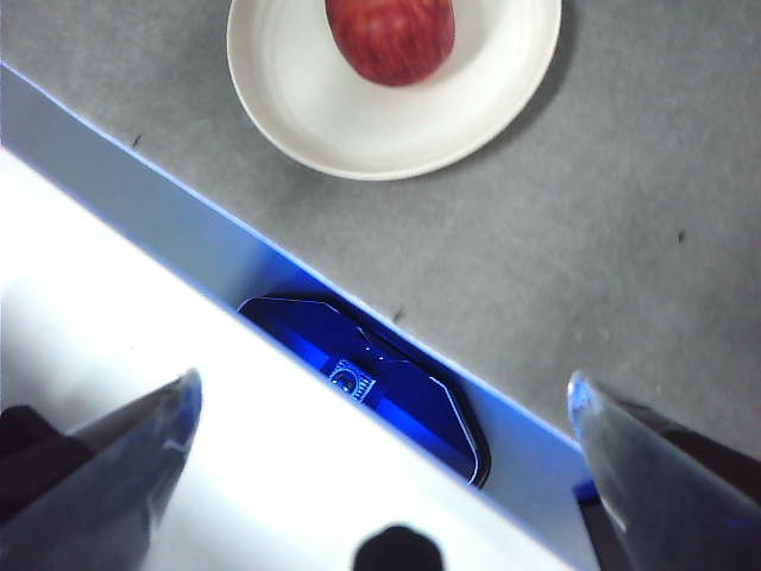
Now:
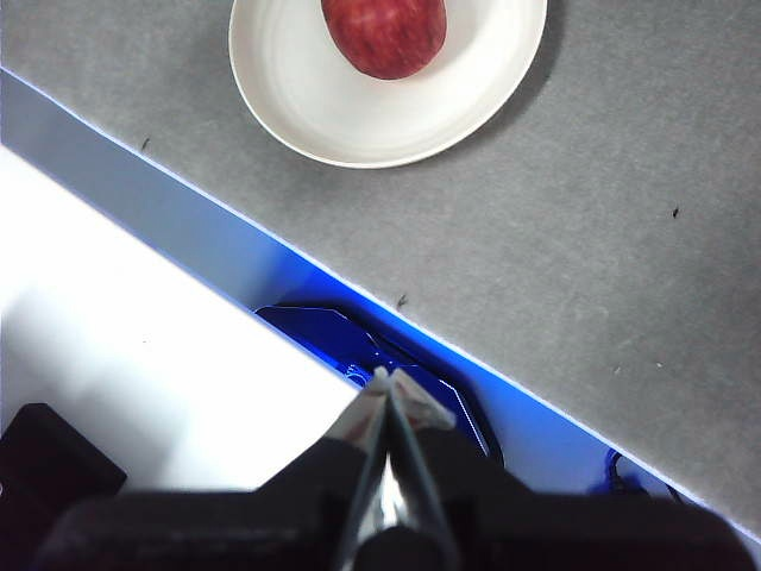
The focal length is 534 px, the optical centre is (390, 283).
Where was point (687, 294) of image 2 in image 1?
[690, 320]
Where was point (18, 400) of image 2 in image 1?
[1, 402]
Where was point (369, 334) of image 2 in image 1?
[360, 329]
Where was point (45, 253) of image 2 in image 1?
[31, 251]
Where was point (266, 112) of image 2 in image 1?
[265, 114]
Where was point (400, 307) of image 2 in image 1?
[396, 320]
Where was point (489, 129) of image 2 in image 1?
[494, 141]
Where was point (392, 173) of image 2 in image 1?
[394, 182]
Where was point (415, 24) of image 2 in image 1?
[423, 34]
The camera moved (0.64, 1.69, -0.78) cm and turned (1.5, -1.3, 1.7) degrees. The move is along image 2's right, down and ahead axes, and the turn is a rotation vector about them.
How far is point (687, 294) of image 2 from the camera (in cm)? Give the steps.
Match in image 1: (690, 320)
Lens distortion: small
Without the rotation = (690, 320) rotated by (-1.5, 1.3, -1.7) degrees = (708, 325)
Shift in y = 325 - 294 = 31 px
Pixels from centre = 325 - 283 = 42 px
Depth = (focal length * move down - pixels from centre * move ahead) / shift = (534 * 1.69 - 42 * (-0.78)) / 31 = (902.46 - (-32.76)) / 31 = 935.22 / 31 = 30.2 cm
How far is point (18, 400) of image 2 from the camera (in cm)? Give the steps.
Match in image 1: (1, 402)
Lens distortion: small
Without the rotation = (1, 402) rotated by (-1.5, 1.3, -1.7) degrees = (21, 426)
Shift in y = 426 - 400 = 26 px
Pixels from centre = 426 - 283 = 143 px
Depth = (focal length * move down - pixels from centre * move ahead) / shift = (534 * 1.69 - 143 * (-0.78)) / 26 = (902.46 - (-111.54)) / 26 = 1014 / 26 = 39.0 cm
